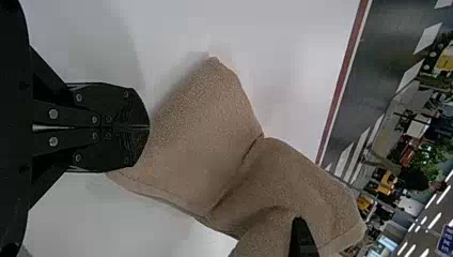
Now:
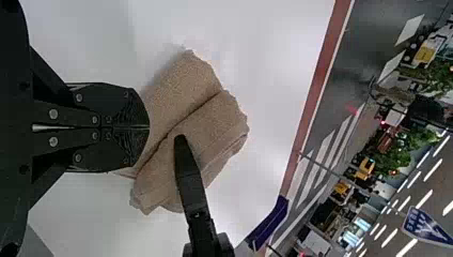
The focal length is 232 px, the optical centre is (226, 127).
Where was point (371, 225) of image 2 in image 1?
[397, 244]
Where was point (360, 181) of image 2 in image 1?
[383, 196]
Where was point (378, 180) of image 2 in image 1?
[403, 195]
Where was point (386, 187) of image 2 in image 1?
[412, 203]
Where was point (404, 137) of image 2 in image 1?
[428, 149]
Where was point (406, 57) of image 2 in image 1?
[425, 66]
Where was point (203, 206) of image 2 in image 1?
moved
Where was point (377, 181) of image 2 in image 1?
[402, 196]
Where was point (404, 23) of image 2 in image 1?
[421, 31]
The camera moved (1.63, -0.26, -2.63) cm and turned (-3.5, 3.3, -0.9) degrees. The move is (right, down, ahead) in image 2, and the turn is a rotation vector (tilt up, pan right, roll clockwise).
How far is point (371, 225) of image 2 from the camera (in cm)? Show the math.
Match in image 1: (397, 244)
Lens distortion: small
With the camera's turn undone = (397, 244) rotated by (3.5, -3.3, 0.9) degrees = (371, 225)
Disparity in x = 371 - 371 = 0 px, too small to triangulate
Estimated depth ≈ 769.4 cm
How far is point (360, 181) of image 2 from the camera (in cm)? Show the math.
Match in image 1: (383, 196)
Lens distortion: small
With the camera's turn undone = (383, 196) rotated by (3.5, -3.3, 0.9) degrees = (361, 181)
Disparity in x = 361 - 360 = 1 px, too small to triangulate
Estimated depth ≈ 853.7 cm
